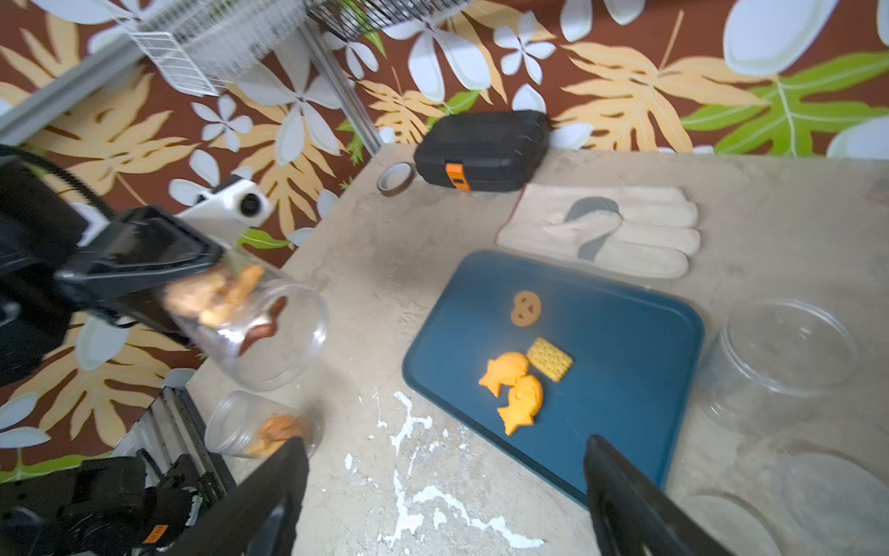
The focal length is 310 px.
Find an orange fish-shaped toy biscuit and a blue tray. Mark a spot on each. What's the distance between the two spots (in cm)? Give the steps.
Orange fish-shaped toy biscuit: at (507, 367), depth ≈ 36.8 cm
Blue tray: at (631, 334), depth ≈ 34.7 cm
Offset in the image plane ≈ 13.9 cm
Depth offset = 36.8 - 34.7 = 2.1 cm
Straight-line distance = sqrt(offset in the image plane^2 + depth offset^2) = sqrt(13.9^2 + 2.1^2) = 14.1 cm
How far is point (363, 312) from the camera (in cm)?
54.3
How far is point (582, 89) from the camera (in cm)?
48.6
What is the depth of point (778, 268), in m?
0.328
